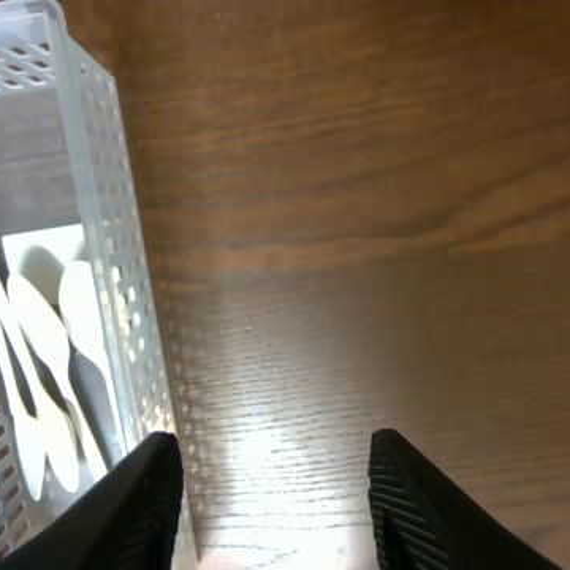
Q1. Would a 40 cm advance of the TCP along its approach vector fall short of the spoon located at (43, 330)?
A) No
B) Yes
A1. A

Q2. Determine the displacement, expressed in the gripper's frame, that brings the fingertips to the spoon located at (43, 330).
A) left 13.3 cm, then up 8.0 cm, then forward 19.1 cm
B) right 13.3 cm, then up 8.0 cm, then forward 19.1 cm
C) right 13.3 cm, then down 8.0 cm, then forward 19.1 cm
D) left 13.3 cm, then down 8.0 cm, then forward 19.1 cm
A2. D

